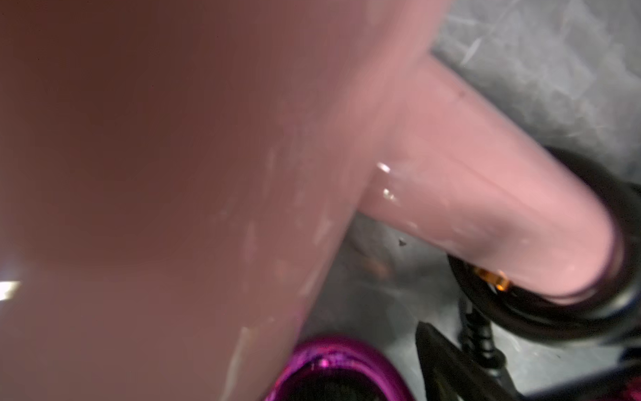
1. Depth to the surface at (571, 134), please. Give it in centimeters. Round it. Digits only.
11
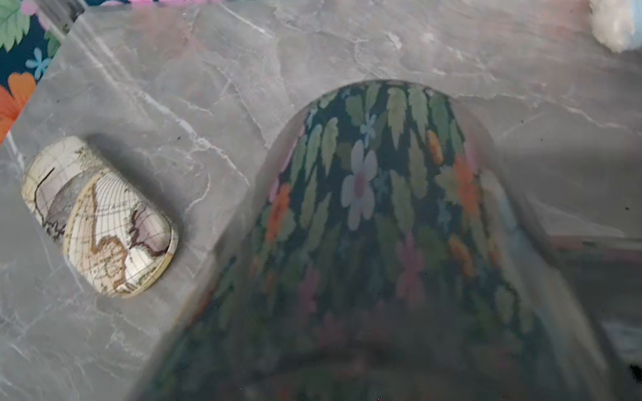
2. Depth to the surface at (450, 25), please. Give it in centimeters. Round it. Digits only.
40
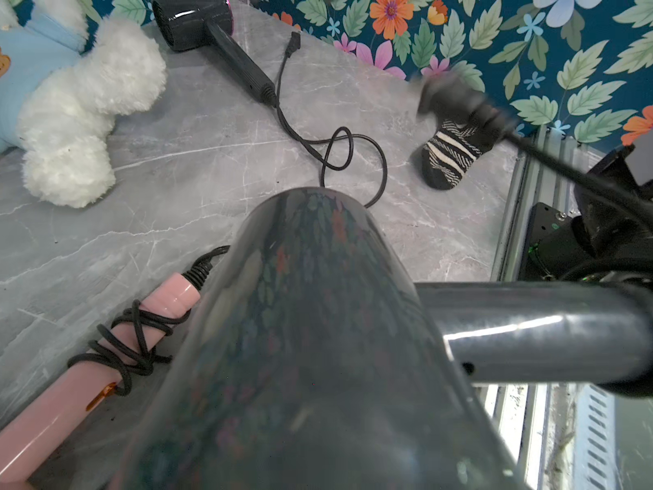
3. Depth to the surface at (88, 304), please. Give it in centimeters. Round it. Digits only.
27
